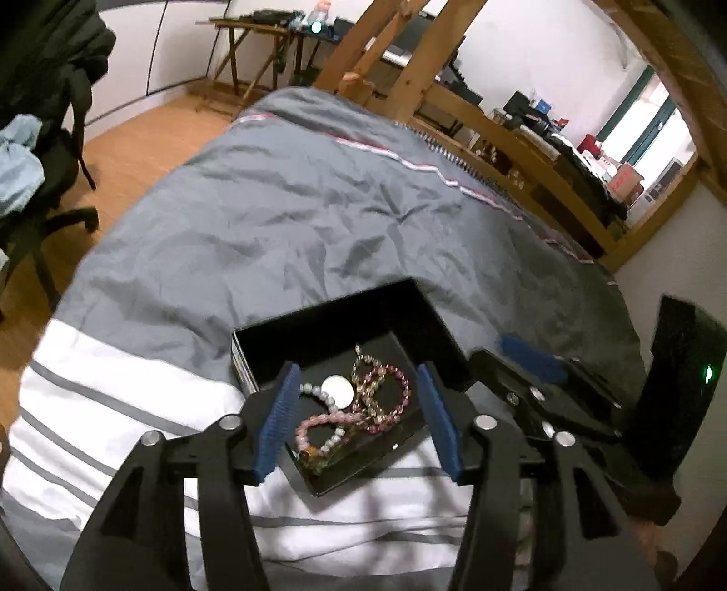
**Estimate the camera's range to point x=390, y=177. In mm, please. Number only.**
464

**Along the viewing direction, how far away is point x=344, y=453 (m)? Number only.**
0.207

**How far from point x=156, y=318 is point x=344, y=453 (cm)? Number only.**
19.3

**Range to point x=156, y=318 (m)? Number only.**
0.189

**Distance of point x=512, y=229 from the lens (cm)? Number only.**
56.2

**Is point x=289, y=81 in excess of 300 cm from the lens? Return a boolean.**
False

